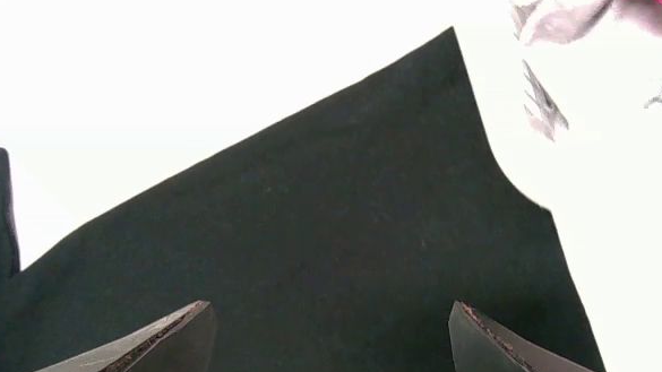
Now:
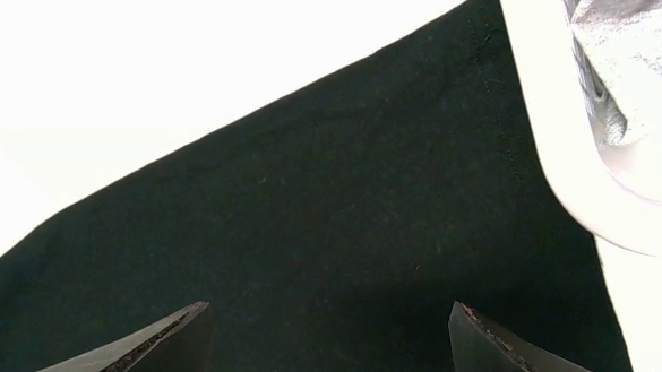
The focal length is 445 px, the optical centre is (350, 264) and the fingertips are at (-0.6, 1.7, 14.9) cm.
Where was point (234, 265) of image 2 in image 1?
[242, 266]
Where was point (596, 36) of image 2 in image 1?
[541, 58]
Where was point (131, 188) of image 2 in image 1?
[151, 200]
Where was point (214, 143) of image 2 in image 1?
[224, 159]
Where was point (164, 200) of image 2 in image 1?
[180, 210]
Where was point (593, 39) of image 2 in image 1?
[539, 61]
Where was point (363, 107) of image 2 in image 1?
[354, 123]
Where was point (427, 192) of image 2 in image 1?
[411, 195]
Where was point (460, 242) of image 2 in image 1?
[441, 237]
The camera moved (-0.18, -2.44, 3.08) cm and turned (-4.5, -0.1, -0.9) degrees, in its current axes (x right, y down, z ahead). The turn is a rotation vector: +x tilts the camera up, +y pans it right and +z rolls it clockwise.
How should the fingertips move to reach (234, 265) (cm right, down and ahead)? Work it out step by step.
In image 1: (242, 266)
Lens distortion: small
With the camera's turn undone = (242, 266) rotated by (4.5, 0.1, 0.9) degrees = (243, 229)
Disparity in y = 229 - 265 = -36 px
Pixels from centre = 229 - 264 = -35 px
Depth = (focal length × move down - pixels from centre × move ahead) / disparity = (445 × (-2.44) - (-35) × 3.08) / (-36) = (-1085.8 - (-107.8)) / (-36) = -978 / (-36) = 27.2 cm
Right of the camera = (x - centre x) × depth / focal length = (234 - 350) × 27.2 / 445 = -7.1 cm
Down from the camera = (y - centre y) × depth / focal length = (265 - 264) × 27.2 / 445 = 0.1 cm
Offset = (right, down, depth) - fingertips = (-7.1, 0.1, 27.2) - (-0.6, 1.7, 14.9) = (-6.5, -1.6, 12.3) cm
Would closing now pinch that exact spot? no
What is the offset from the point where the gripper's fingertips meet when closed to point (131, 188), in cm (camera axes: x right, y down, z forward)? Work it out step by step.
In image 1: (151, 200)
Lens distortion: small
With the camera's turn undone = (151, 200) rotated by (4.5, 0.1, 0.9) degrees = (150, 161)
Disparity in y = 161 - 188 = -27 px
Pixels from centre = 161 - 264 = -103 px
Depth = (focal length × move down - pixels from centre × move ahead) / disparity = (445 × (-2.44) - (-103) × 3.08) / (-27) = (-1085.8 - (-317.24)) / (-27) = -768.56 / (-27) = 28.5 cm
Right of the camera ≈ -14.2 cm
Down from the camera ≈ -5.0 cm
Offset = (right, down, depth) - fingertips = (-14.2, -5.0, 28.5) - (-0.6, 1.7, 14.9) = (-13.6, -6.7, 13.6) cm
Would closing now pinch that exact spot? no
